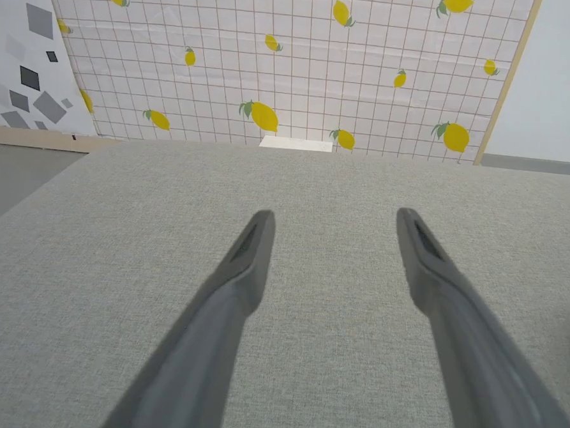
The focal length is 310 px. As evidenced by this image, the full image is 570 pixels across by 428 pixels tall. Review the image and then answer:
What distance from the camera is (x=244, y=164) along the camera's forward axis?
0.42 meters

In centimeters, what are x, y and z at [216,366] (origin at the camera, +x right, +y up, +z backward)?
(-1.4, -3.2, -6.8)

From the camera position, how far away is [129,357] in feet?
0.74

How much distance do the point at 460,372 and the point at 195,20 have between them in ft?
3.17

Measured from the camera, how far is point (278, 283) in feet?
0.86

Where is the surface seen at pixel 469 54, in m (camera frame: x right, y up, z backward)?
(0.481, 0.419, -0.734)

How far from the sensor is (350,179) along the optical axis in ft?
1.27

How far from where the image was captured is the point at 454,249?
11.13 inches

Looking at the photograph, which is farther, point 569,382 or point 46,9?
point 46,9

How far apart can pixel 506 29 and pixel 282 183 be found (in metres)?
0.77

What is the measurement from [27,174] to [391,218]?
3.986ft

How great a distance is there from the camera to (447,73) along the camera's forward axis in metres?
0.77

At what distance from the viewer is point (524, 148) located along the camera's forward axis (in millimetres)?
1030

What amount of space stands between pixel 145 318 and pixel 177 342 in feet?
0.68

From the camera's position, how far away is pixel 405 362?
8.22 inches

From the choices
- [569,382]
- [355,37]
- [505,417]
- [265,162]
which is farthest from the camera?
[355,37]

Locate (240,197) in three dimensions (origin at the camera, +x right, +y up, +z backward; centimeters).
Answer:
(-4.9, 2.0, -35.7)

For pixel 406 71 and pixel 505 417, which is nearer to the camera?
pixel 505 417

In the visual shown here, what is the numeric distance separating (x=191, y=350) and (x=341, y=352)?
17.7 cm

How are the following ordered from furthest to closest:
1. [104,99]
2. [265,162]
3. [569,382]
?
[104,99], [265,162], [569,382]

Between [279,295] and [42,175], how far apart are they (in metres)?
1.14

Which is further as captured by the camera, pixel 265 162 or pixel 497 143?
pixel 497 143

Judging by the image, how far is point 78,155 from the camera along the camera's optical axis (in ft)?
3.78
